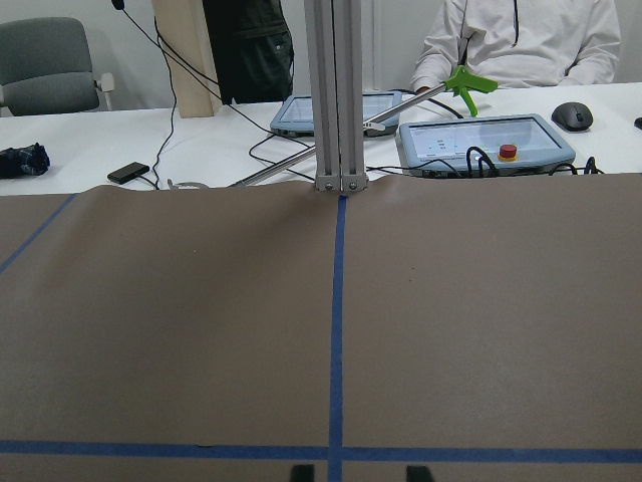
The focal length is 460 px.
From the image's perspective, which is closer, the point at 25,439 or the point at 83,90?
the point at 25,439

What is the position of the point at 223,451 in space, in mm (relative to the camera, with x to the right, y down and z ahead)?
(-71, 154, 336)

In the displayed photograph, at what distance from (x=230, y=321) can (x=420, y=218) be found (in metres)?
0.265

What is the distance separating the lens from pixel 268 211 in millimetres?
609

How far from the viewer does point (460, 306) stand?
0.439m

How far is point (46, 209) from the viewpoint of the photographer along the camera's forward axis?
25.92 inches

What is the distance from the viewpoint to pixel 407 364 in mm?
388

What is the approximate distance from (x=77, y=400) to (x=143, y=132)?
93.3cm

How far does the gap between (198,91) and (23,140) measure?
0.469 m

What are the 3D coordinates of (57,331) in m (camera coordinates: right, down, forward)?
(-0.257, 0.090, 0.451)

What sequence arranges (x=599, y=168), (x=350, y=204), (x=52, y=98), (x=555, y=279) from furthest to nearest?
(x=52, y=98), (x=599, y=168), (x=350, y=204), (x=555, y=279)

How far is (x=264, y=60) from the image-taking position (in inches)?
58.97

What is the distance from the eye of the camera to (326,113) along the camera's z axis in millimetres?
571

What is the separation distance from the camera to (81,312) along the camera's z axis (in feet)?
1.547

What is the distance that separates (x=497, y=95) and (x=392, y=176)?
70.5 cm

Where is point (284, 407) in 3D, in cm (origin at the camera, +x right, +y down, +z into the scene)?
(-2.9, 13.2, 36.3)

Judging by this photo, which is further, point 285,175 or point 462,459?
point 285,175

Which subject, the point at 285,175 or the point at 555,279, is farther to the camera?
the point at 285,175

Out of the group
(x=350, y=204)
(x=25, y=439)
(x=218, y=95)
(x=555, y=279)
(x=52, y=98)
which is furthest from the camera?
(x=52, y=98)

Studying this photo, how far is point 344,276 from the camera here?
48.8 cm

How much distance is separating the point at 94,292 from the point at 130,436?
19.8cm

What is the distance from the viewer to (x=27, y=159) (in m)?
0.990

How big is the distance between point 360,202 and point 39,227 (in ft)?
1.410
